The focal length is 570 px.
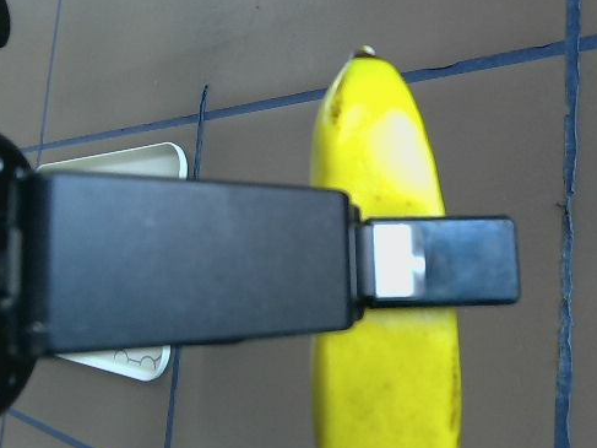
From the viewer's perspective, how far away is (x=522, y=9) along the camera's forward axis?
1.311ft

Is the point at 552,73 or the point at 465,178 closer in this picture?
the point at 552,73

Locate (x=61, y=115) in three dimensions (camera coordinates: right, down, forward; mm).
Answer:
(-358, -164, 875)

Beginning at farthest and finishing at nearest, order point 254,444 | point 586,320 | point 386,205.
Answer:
1. point 254,444
2. point 586,320
3. point 386,205

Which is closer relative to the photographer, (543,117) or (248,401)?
(543,117)

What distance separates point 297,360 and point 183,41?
409 mm

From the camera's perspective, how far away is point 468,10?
42.9 centimetres

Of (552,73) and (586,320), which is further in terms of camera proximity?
(552,73)

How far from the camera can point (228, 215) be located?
0.097 metres

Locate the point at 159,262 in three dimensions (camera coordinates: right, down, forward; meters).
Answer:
(-0.022, 0.006, 0.092)

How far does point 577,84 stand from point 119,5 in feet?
2.135

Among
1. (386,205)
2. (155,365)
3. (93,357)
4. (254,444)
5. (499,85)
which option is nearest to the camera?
(386,205)

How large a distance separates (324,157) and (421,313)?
4.1 centimetres

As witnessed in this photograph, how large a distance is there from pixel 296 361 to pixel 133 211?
17.00 inches

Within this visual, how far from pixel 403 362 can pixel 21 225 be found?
0.248 feet

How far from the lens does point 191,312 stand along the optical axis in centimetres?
9.2

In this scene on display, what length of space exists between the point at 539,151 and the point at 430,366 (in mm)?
307

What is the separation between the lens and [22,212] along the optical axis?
9.0cm

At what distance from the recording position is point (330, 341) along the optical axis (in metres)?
0.118

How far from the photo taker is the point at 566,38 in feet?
1.231

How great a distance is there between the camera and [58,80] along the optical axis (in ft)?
2.955

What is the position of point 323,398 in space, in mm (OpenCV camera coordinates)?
(5, 36, 119)

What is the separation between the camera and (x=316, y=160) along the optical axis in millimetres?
132
